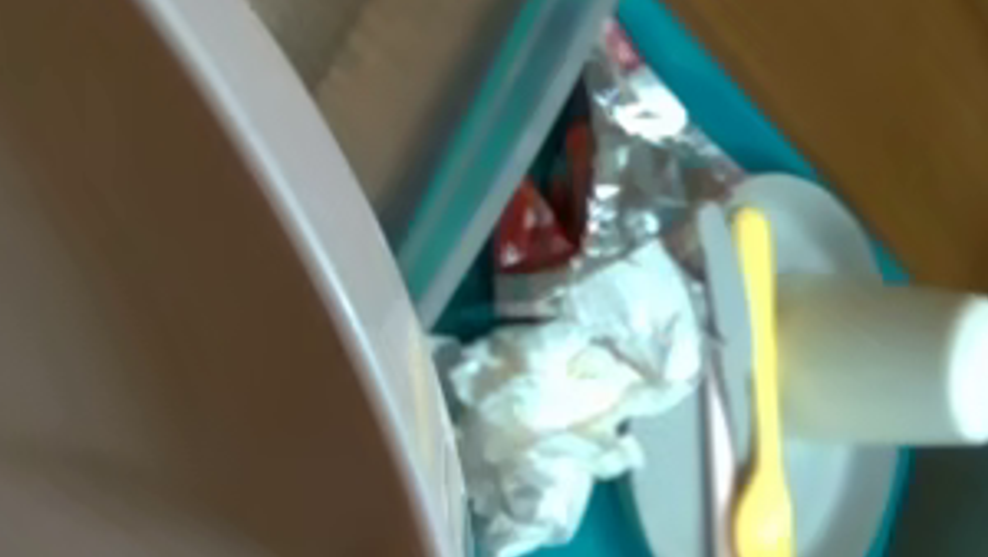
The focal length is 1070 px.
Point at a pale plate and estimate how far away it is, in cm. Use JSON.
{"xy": [838, 476], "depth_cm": 48.7}
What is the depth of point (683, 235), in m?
0.389
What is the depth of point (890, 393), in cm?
41.2
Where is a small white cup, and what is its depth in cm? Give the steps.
Position in the image: (904, 354)
Opposite edges: (900, 288), (900, 443)
Apparent size = 443 - 288 = 155 px
True size ≈ 6.1 cm
Distance = focal length * true size / apparent size = 1070 * 6.1 / 155 = 42.1 cm
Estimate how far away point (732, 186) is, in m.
0.414
